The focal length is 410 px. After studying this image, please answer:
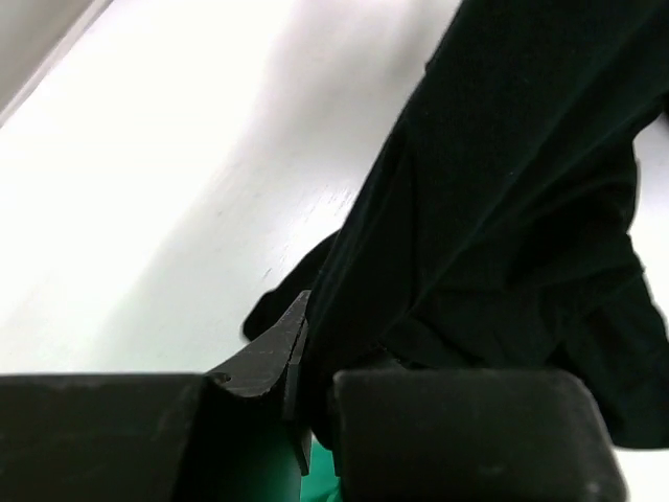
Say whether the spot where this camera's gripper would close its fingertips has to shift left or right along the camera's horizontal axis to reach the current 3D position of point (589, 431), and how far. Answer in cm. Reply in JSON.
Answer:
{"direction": "right", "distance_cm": 2.5}

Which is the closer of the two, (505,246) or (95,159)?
(505,246)

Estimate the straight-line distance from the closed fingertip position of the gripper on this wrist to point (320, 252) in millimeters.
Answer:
177

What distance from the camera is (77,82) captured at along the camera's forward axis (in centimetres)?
36.6

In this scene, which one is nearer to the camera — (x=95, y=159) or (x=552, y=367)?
(x=552, y=367)

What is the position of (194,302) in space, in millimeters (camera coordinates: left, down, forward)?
(111, 36, 317)

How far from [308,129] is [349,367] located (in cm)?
30.8

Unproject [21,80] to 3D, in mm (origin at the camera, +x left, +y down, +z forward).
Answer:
(286, -160, 366)

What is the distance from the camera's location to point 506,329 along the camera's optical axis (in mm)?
286

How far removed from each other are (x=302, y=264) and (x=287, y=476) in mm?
252

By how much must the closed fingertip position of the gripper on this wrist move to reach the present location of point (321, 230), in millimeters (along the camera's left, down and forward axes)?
(7, -38, 184)

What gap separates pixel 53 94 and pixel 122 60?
6.8 cm

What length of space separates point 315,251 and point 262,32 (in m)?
0.221

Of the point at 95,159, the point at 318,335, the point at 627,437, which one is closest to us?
the point at 318,335

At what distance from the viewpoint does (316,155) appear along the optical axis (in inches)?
13.83

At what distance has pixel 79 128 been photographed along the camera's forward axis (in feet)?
1.161

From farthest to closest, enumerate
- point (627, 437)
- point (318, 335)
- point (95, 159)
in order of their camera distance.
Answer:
1. point (95, 159)
2. point (627, 437)
3. point (318, 335)

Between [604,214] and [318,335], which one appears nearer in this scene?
[318,335]

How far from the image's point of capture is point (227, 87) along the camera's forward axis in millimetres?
367

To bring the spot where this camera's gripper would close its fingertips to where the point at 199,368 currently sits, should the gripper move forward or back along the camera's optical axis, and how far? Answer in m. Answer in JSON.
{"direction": "forward", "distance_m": 0.154}

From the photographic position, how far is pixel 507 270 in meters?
0.291

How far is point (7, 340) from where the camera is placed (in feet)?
1.005

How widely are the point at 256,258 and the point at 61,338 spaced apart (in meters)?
0.159

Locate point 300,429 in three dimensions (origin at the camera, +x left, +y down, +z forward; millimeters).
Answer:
(8, 38, 91)

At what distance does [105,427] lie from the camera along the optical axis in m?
0.031

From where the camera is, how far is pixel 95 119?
35.6 cm

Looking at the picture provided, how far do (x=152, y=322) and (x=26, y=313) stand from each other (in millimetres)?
98
